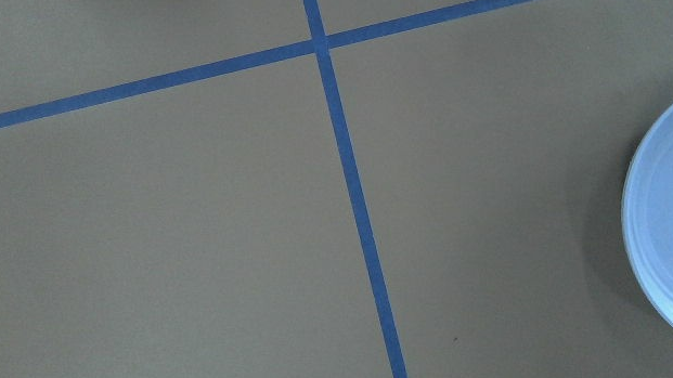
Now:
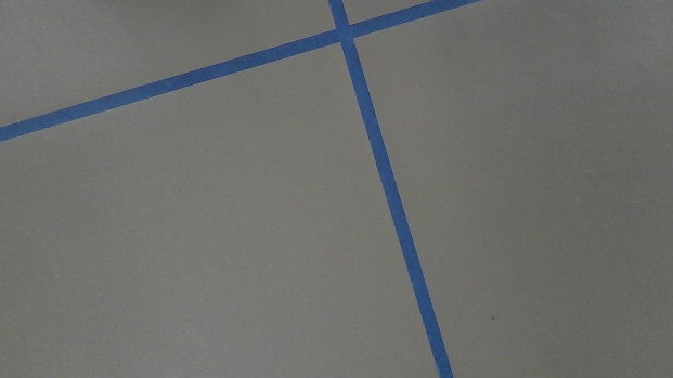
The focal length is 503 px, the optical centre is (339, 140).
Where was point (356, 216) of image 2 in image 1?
[321, 229]
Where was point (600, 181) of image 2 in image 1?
[572, 207]
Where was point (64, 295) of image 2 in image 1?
[25, 292]
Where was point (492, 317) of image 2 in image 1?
[455, 339]
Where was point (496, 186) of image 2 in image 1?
[466, 207]
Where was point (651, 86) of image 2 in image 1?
[629, 113]
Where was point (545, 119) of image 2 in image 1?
[519, 141]
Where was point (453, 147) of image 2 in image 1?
[424, 165]
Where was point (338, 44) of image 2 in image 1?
[313, 55]
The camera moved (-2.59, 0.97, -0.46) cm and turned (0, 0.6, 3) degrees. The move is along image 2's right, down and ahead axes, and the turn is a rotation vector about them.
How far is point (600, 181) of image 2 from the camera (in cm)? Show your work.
In image 1: (572, 207)
Lens distortion: small
With the camera's turn undone = (572, 207) rotated by (0, -0.6, -3) degrees = (569, 195)
Shift in x = 569 - 600 = -31 px
Pixels from centre = 569 - 339 = 230 px
Depth = (focal length * move right - pixels from centre * move ahead) / shift = (503 * (-2.59) - 230 * (-0.46)) / (-31) = (-1302.77 - (-105.8)) / (-31) = -1196.97 / (-31) = 38.6 cm
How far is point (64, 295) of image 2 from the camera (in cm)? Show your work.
In image 1: (25, 292)
Lens distortion: small
With the camera's turn undone = (25, 292) rotated by (0, -0.6, -3) degrees = (26, 309)
Shift in x = 26 - 64 = -38 px
Pixels from centre = 26 - 339 = -313 px
Depth = (focal length * move right - pixels from centre * move ahead) / shift = (503 * (-2.59) - (-313) * (-0.46)) / (-38) = (-1302.77 - 143.98) / (-38) = -1446.75 / (-38) = 38.1 cm
